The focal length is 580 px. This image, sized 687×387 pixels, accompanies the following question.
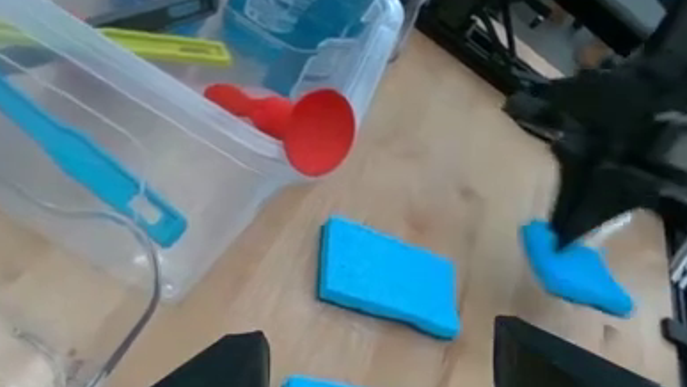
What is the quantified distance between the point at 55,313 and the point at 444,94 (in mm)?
458

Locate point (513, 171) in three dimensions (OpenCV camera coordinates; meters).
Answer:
(0.173, -0.022, 0.596)

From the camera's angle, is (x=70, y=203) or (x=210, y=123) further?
(x=70, y=203)

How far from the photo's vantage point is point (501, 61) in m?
0.699

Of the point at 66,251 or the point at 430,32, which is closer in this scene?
the point at 66,251

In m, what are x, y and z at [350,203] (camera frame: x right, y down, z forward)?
(0.005, 0.008, 0.439)

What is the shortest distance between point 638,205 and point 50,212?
14.70 inches

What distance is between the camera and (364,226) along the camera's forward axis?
404mm

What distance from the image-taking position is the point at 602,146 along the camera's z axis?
40.9 cm

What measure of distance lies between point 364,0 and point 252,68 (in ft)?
0.348

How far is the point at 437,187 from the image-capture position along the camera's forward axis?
20.04 inches

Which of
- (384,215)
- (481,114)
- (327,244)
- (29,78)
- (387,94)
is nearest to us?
(29,78)

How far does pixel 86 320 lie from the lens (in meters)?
0.280

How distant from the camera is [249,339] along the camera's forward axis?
95 mm

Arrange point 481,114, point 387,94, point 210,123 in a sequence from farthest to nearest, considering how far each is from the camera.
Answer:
point 481,114 → point 387,94 → point 210,123

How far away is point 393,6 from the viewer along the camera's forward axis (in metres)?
0.326

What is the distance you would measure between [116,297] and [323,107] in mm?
170

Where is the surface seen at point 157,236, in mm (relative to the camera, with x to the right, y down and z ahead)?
(-90, 21, 273)

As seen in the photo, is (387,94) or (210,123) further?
(387,94)

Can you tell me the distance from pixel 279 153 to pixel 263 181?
20 millimetres

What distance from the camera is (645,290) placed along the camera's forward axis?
58.3 centimetres

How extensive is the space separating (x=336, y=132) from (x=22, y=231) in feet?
0.630

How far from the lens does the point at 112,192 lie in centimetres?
26.9
